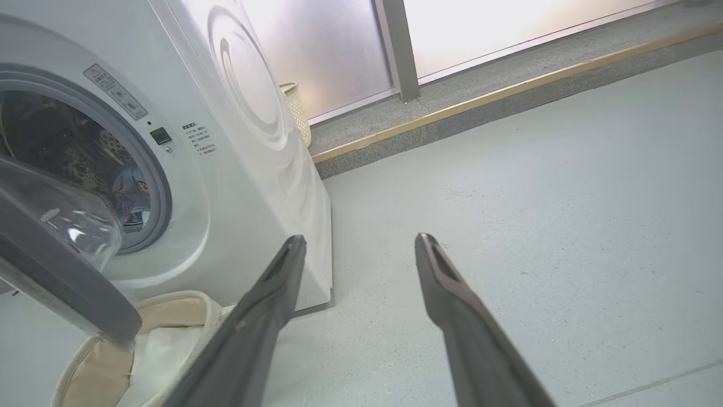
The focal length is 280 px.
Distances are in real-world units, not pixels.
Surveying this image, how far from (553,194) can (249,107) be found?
803 millimetres

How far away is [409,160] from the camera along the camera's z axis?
1.156 meters

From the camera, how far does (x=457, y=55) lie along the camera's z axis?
52.30 inches

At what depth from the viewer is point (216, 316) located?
509mm

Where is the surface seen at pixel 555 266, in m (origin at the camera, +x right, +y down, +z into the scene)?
(0.428, 0.138, 0.589)

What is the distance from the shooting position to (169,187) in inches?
18.97

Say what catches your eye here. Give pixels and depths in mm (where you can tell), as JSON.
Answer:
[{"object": "woven bin", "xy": [296, 109]}, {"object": "raised ledge", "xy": [508, 90], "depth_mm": 1121}, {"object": "basket", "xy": [96, 367], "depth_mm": 540}]

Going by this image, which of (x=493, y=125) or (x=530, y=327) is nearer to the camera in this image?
(x=530, y=327)

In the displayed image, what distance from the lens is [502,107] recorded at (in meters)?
1.155

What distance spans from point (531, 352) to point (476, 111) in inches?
37.61

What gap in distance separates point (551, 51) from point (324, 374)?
1.634m

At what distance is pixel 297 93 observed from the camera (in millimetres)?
1112

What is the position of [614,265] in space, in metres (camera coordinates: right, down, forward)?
(0.523, 0.128, 0.544)

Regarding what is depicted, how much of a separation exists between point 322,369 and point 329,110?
1174 mm

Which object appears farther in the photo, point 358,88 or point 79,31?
point 358,88

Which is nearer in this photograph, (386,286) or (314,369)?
(314,369)

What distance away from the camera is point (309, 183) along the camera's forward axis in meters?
0.815

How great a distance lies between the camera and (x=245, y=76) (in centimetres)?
56.2
